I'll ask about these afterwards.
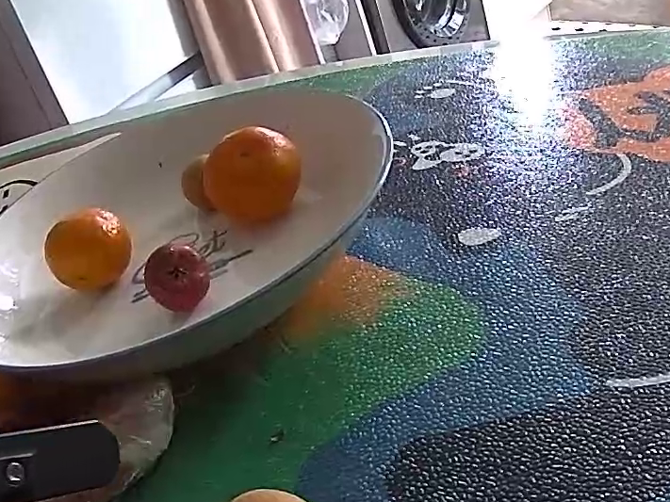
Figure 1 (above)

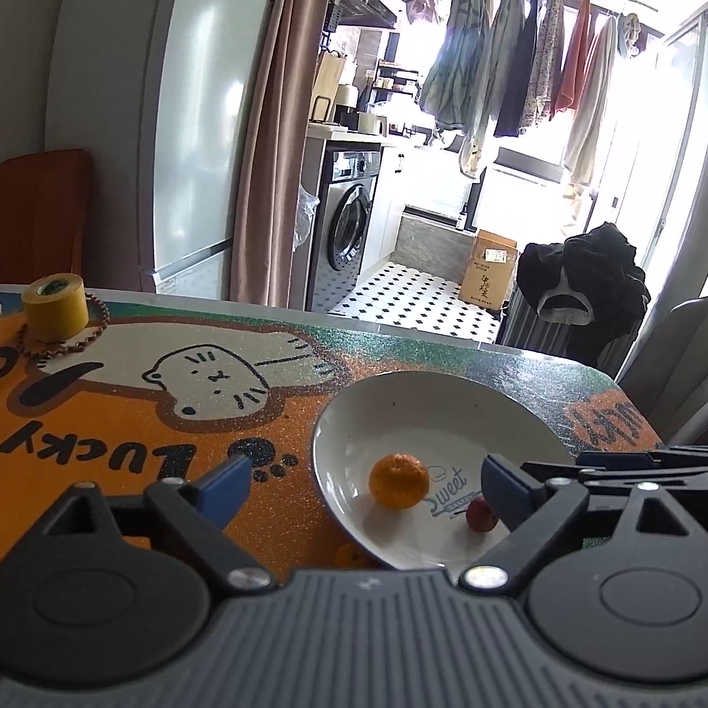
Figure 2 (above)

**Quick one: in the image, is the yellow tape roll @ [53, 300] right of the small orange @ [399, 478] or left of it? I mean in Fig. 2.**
left

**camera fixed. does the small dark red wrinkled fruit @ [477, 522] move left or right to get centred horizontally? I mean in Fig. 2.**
left

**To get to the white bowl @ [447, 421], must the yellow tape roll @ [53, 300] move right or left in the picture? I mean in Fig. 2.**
right

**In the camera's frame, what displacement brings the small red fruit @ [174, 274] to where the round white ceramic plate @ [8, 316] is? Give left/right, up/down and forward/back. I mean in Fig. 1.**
left 8.0 cm; down 1.4 cm; forward 3.2 cm

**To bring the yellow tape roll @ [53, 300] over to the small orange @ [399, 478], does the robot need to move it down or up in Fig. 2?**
down

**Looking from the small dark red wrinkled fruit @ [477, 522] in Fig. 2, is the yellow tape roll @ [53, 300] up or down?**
up

